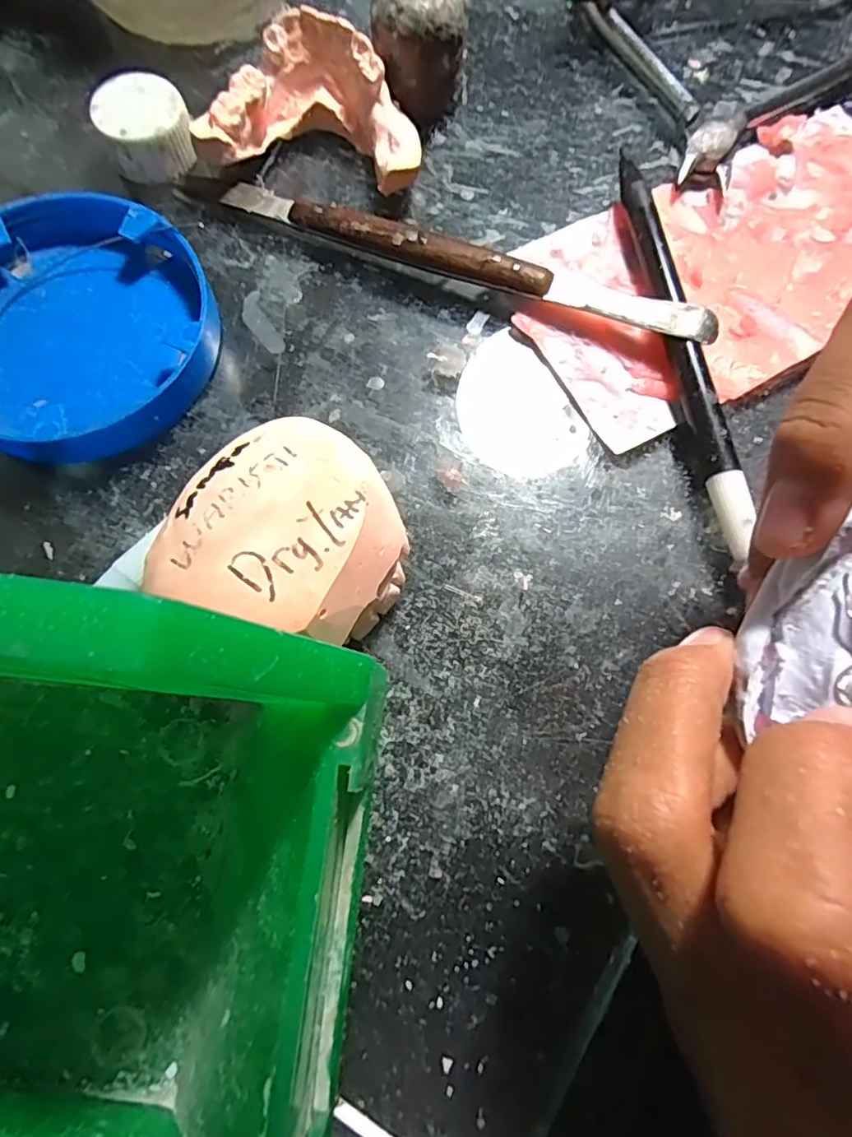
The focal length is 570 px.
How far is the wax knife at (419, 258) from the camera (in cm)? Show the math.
Opposite edges: (178, 180), (717, 333)
Actual span parallel to the image plane ≈ 17.0 cm
Span in pixels = √((717 − 178)² + (333 − 180)²) = 560 px
Depth = focal length × actual span / span in pixels = 570 × 17.0 / 560 = 17.3 cm
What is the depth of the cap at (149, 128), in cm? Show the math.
Opposite edges: (142, 71), (142, 184)
Actual span parallel to the image plane ≈ 3.6 cm
Span in pixels = 184 − 71 = 113 px
Depth = focal length × actual span / span in pixels = 570 × 3.6 / 113 = 18.2 cm
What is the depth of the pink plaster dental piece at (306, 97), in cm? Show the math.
Opposite edges: (190, 134), (419, 136)
Actual span parallel to the image plane ≈ 7.2 cm
Span in pixels = √((419 − 190)² + (136 − 134)²) = 229 px
Depth = focal length × actual span / span in pixels = 570 × 7.2 / 229 = 17.9 cm
